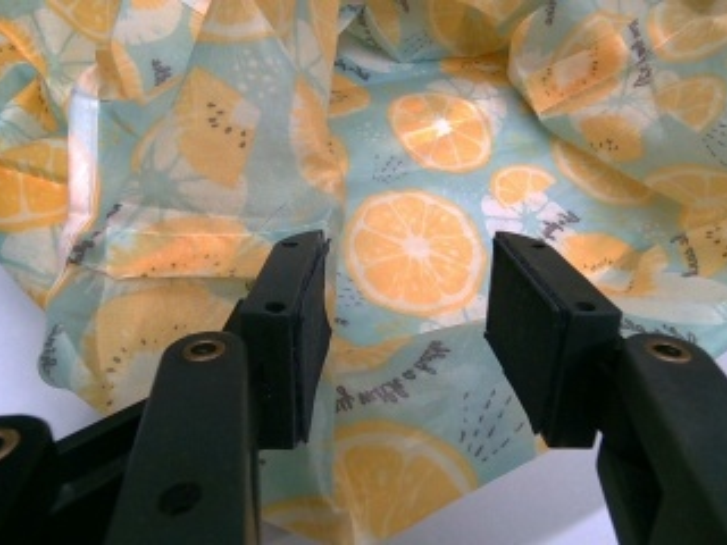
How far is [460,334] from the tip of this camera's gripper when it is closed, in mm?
18

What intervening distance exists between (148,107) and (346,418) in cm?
11.8

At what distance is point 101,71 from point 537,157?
178mm

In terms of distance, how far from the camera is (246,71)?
0.495 ft

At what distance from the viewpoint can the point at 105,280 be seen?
13.5 cm

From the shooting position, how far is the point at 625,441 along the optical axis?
7.1cm

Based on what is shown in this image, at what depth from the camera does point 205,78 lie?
0.489 ft

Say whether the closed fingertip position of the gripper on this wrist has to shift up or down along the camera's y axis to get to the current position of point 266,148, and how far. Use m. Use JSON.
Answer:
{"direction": "up", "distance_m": 0.045}

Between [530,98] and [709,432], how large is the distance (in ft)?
0.662

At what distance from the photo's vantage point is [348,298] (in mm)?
170

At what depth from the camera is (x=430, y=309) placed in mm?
171

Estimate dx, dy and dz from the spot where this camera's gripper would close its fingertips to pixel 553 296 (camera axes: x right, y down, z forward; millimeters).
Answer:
(19, -3, -31)

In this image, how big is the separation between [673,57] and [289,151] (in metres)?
0.166

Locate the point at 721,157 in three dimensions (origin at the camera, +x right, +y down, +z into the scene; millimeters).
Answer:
(125, -40, 168)

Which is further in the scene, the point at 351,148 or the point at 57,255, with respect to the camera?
the point at 351,148

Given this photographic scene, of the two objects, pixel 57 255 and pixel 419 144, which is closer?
pixel 57 255

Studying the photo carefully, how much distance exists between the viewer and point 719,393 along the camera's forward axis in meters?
0.064

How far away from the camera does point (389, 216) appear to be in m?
0.188

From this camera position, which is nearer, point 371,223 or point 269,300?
point 269,300

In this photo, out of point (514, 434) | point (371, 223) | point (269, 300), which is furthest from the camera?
point (371, 223)

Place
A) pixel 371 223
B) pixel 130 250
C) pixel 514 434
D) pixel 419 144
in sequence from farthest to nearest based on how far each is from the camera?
1. pixel 419 144
2. pixel 371 223
3. pixel 130 250
4. pixel 514 434

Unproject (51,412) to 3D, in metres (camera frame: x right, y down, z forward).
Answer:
(-0.092, 0.041, 0.147)

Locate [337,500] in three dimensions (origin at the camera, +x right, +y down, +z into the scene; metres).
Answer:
(-0.005, 0.046, 0.099)

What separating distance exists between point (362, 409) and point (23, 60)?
0.607ft

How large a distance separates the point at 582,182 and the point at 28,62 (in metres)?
0.226

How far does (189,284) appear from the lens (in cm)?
12.7

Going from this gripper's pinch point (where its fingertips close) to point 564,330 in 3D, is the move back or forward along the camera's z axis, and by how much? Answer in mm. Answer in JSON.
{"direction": "back", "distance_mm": 36}
